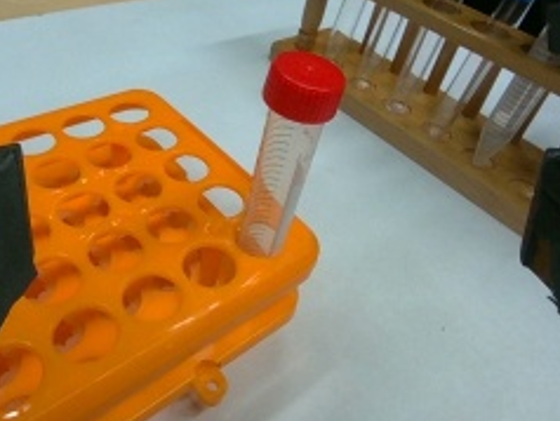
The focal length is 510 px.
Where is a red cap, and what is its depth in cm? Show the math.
Location: (307, 81)
Edge pixels: (269, 75), (338, 98)
Apparent size = sqrt((338 - 269)**2 + (98 - 75)**2) = 73 px
True size ~ 1.9 cm
Distance from the camera = focal length * true size / apparent size = 510 * 1.9 / 73 = 13.3 cm
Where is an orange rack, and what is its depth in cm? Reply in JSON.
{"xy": [149, 302], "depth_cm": 16.3}
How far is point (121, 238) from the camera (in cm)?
17.8
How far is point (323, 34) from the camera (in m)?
0.395
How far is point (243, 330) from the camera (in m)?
0.180
